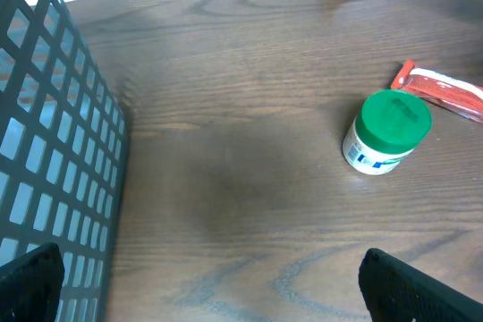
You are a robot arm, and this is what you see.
Question: Determine the left-right offset of the jar from the fingertips.
Options: right 7 inches | left 7 inches
Answer: right 7 inches

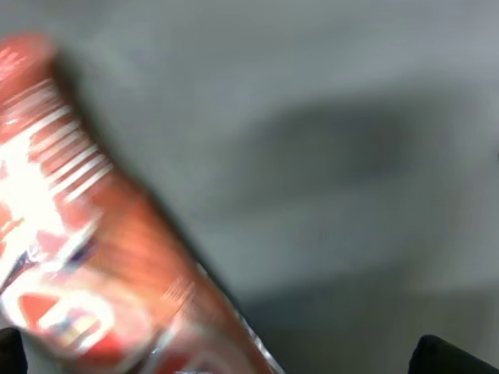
Question: Determine the left-right offset of the wrapper located at (7, 197) from the fingertips.
Options: right 2 inches | left 2 inches
Answer: left 2 inches

